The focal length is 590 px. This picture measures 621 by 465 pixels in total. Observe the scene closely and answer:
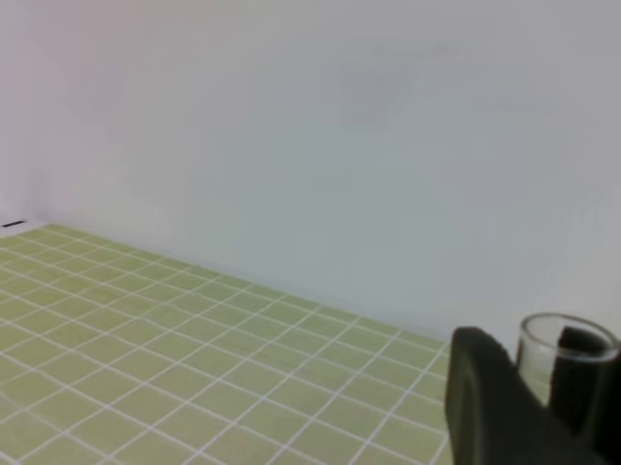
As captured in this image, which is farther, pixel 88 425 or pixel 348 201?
pixel 348 201

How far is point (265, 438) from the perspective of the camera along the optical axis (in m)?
0.435

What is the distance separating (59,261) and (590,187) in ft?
1.959

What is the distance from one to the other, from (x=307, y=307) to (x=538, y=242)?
0.800 feet

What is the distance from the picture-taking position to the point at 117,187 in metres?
0.784

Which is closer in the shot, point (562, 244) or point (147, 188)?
point (562, 244)

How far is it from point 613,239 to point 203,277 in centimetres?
43.4

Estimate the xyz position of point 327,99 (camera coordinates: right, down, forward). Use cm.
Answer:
(2.7, -14.8, 58.3)

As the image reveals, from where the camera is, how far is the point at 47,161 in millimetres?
848

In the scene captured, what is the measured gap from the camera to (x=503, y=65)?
19.32 inches

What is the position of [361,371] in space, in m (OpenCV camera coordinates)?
(0.055, 0.109, 0.525)

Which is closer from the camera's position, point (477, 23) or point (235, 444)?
point (235, 444)

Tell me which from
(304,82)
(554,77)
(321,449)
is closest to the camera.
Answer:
(321,449)

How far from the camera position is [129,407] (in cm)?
46.3

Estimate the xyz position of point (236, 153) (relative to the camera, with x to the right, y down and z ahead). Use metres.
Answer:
(-0.072, -0.107, 0.663)

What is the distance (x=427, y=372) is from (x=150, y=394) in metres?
0.240

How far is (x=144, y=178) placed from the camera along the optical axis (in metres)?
0.753

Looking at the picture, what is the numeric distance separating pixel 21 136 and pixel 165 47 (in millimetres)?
320

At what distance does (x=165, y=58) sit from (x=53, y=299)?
29.6cm

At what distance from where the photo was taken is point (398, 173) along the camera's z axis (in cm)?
56.8

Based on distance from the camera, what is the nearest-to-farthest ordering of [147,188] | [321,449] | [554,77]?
1. [321,449]
2. [554,77]
3. [147,188]

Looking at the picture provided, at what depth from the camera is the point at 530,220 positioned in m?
0.516

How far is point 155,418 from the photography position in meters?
0.451
